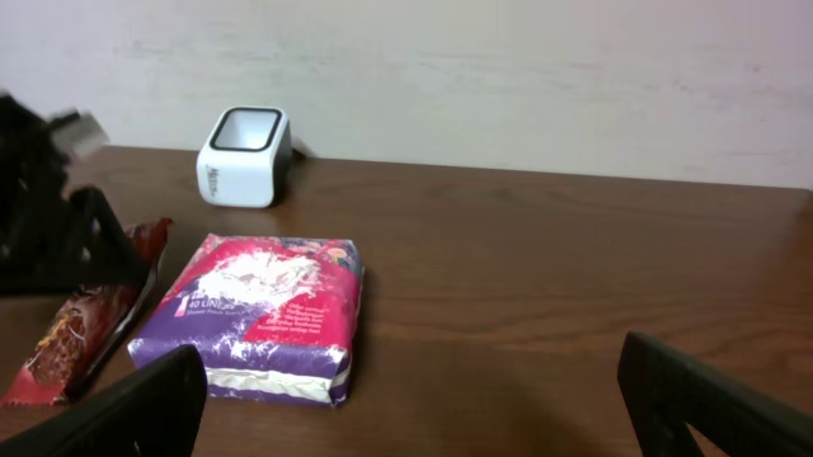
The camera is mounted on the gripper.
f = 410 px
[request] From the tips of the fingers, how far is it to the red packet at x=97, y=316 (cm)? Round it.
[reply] 28 centimeters
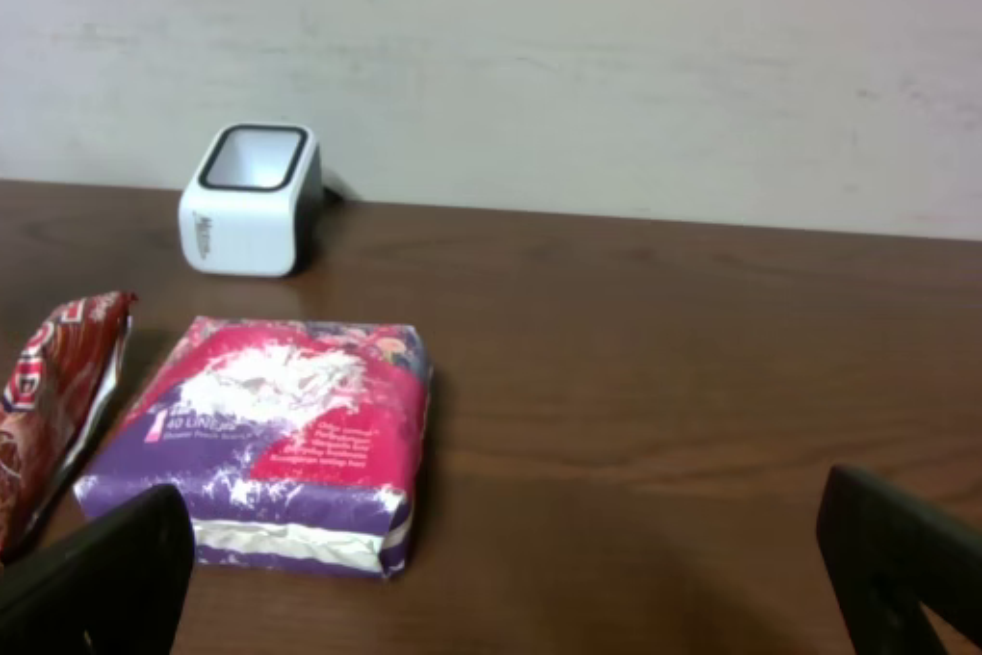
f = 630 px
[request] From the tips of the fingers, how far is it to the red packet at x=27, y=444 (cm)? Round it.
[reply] 28 centimeters
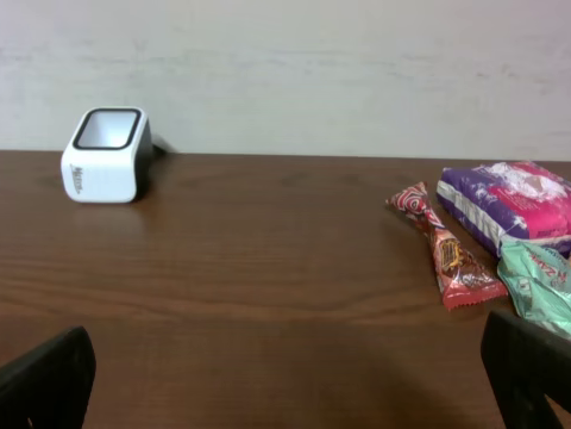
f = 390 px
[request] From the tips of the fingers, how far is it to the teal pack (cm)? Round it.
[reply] 30 centimeters
